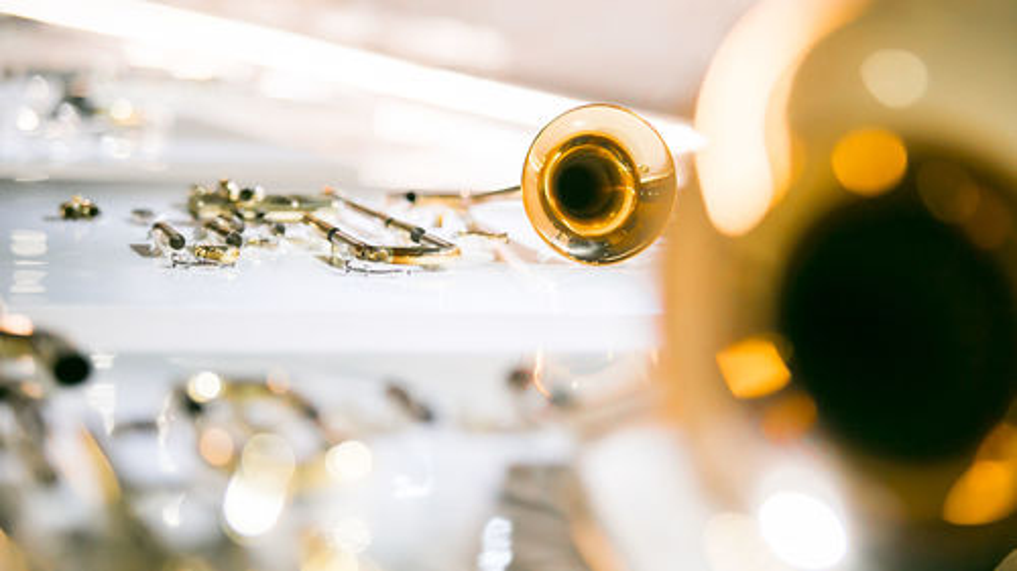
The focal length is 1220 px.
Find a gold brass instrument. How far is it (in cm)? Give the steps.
Pixel: (590, 185)
Endpoints: (403, 198), (676, 177)
Size in pixels = √((676 - 403)² + (198 - 177)²) = 274 px
Physical size ≈ 22.0 cm
Depth = focal length × physical size / size in pixels = 1220 × 22.0 / 274 = 98.0 cm
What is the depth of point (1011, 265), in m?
0.775
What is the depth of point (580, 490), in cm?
81.7
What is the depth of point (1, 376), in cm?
81.3
